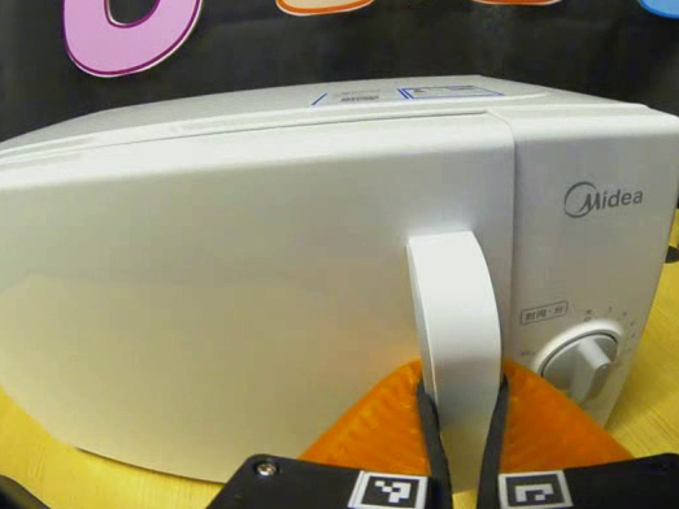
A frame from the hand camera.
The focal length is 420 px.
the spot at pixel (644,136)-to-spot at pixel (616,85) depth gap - 303 mm
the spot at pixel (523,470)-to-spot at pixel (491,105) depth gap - 47 mm
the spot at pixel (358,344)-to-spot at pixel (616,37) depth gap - 224 mm
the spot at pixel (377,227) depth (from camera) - 113 mm
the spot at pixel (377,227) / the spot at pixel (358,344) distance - 48 mm
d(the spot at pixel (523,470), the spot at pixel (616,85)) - 536 mm
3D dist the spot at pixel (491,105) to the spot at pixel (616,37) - 440 mm
